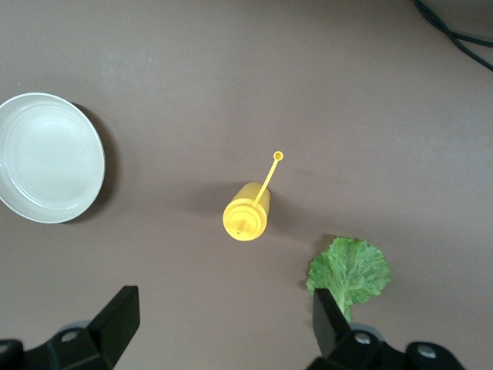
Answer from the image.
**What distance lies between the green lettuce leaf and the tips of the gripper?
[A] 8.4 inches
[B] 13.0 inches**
B

